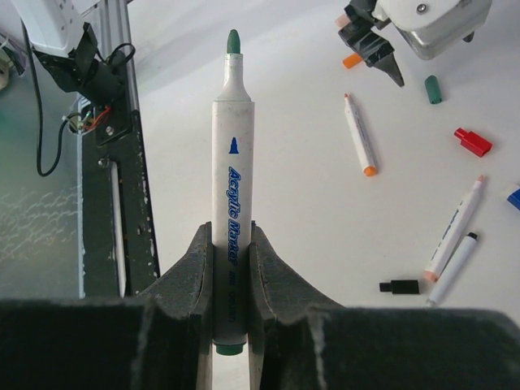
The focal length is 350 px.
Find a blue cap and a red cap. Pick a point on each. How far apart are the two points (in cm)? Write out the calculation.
Blue cap: pixel (519, 198), depth ≈ 30.2 cm
Red cap: pixel (474, 142), depth ≈ 33.6 cm
Gap in the image plane ≈ 5.7 cm
Depth gap = 33.6 - 30.2 = 3.4 cm
Total distance = √(gap in the image plane² + depth gap²) = √(5.7² + 3.4²) = 6.6 cm
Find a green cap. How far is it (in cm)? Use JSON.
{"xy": [223, 349], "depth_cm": 11.8}
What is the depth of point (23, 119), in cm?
72.5
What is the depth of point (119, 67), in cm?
62.7
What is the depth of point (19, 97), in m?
0.77
